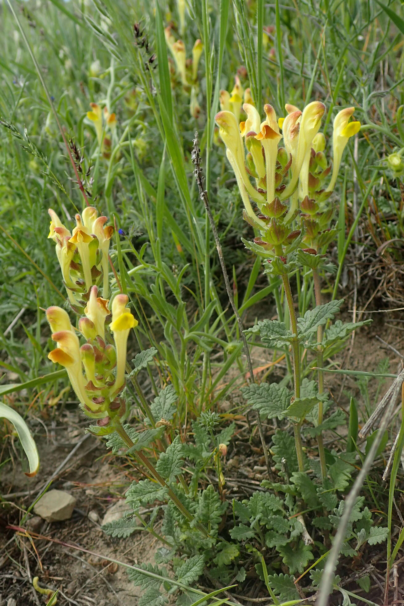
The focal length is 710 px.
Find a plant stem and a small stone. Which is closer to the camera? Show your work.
Plant stem: pixel (228, 283), depth ≈ 22.1 cm
Small stone: pixel (55, 506), depth ≈ 26.9 cm
Compare the depths: 22.1 < 26.9
Answer: plant stem
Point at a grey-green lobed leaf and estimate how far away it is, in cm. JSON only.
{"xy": [267, 399], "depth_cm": 22.0}
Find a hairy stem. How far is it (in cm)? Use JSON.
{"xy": [321, 376], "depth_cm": 22.2}
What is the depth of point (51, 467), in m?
0.29
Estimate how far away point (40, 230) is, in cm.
33.2
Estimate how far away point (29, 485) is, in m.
0.28
